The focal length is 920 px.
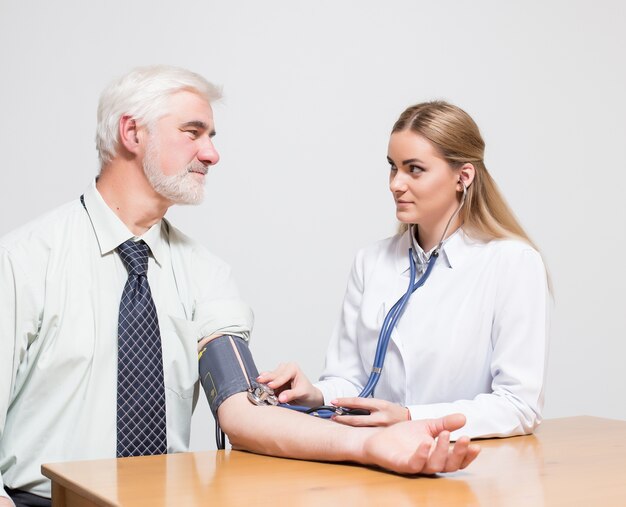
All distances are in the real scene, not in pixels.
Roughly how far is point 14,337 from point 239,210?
1800 millimetres

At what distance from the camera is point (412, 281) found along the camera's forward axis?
8.30 feet

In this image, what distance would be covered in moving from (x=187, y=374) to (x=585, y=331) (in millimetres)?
2593

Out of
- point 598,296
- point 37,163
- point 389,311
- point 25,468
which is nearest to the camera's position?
point 25,468

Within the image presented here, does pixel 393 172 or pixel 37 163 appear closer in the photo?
pixel 393 172

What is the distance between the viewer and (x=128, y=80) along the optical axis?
2.35 metres

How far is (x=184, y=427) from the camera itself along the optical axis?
2.30 meters

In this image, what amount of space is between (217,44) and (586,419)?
2.18 meters

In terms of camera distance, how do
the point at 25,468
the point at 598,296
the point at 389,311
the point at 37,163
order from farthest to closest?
the point at 598,296
the point at 37,163
the point at 389,311
the point at 25,468

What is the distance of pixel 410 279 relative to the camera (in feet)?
8.41

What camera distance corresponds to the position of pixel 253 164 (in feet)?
12.4

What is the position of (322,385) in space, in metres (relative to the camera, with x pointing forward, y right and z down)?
(2.47, 0.03, 0.35)

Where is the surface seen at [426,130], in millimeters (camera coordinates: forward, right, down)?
(2547, 313, -339)

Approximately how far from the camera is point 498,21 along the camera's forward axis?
14.0 feet

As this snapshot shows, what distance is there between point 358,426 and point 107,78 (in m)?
2.11

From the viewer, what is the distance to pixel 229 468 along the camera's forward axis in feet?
5.67

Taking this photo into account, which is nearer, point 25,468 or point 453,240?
point 25,468

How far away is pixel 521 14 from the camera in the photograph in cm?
430

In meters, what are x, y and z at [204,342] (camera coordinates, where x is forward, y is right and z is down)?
(2.28, -0.27, 0.22)

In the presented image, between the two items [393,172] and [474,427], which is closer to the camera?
[474,427]

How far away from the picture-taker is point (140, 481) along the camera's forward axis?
159 cm

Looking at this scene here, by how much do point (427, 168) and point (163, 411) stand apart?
974 millimetres

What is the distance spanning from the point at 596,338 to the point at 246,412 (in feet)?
9.05
